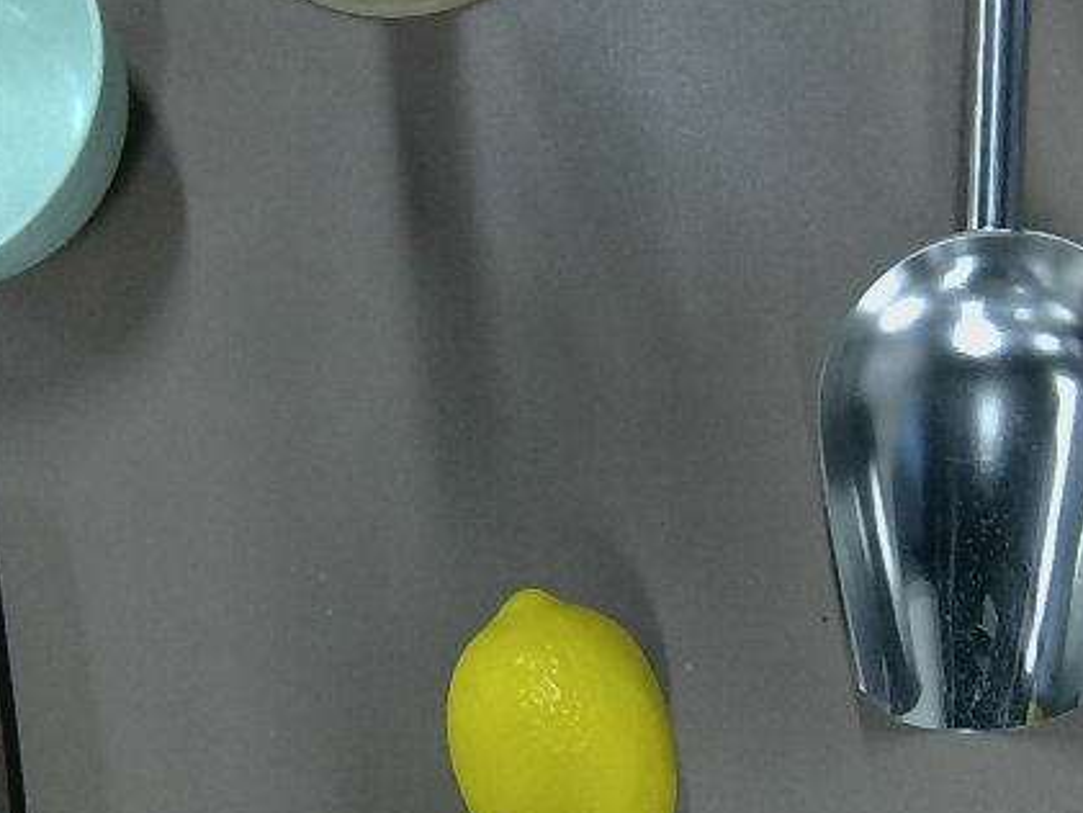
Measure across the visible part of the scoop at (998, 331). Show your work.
Real size ≈ 20.8 cm
Edge pixels: (963, 725), (1028, 3)
Size in pixels = sqrt((1028 - 963)^2 + (725 - 3)^2) = 725 px
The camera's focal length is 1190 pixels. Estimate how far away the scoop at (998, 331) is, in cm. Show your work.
Distance = focal length * real size / size in pixels = 1190 * 20.8 / 725 = 34.1 cm
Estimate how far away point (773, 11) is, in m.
0.39
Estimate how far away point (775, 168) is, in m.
0.39
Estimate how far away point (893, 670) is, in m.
0.36
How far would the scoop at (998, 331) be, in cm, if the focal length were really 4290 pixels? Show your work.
Distance = focal length * real size / size in pixels = 4290 * 20.8 / 725 = 123.1 cm
